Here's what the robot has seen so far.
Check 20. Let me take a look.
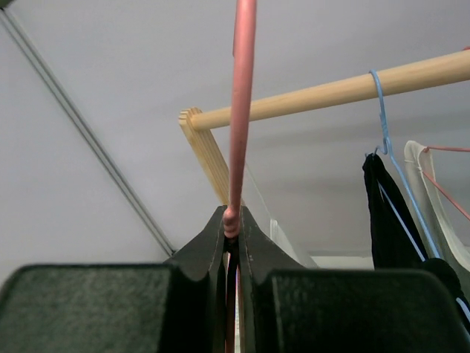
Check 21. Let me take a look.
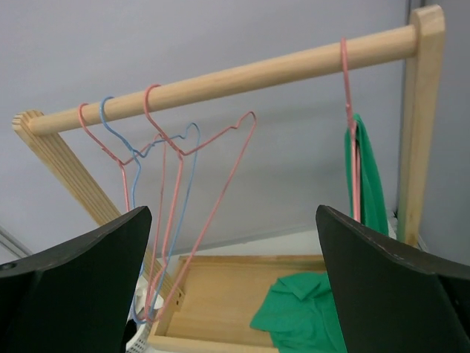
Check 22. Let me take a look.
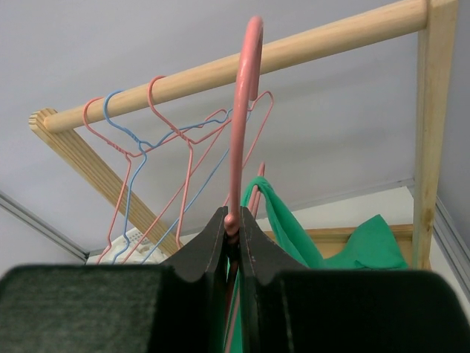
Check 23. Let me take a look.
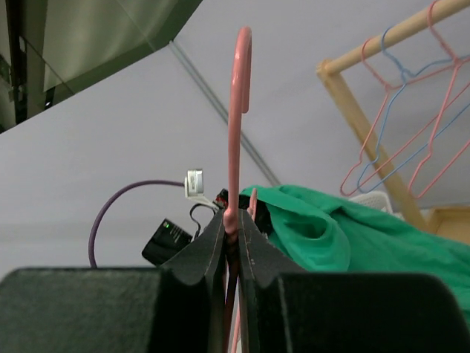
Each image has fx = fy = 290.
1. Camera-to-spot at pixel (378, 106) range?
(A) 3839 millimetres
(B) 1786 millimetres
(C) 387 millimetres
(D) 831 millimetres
(D)
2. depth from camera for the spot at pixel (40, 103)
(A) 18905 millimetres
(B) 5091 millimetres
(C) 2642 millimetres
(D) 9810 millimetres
(C)
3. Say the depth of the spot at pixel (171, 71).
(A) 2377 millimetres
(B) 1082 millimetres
(B)
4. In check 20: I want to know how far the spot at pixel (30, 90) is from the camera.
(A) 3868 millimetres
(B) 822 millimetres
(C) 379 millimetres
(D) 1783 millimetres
(B)
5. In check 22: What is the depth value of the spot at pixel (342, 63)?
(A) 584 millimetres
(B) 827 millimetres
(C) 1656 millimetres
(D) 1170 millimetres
(A)
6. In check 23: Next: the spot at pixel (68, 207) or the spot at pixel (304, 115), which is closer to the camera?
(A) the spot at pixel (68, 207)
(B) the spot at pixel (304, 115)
(A)
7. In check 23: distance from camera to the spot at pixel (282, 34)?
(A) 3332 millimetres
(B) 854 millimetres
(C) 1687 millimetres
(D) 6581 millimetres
(B)
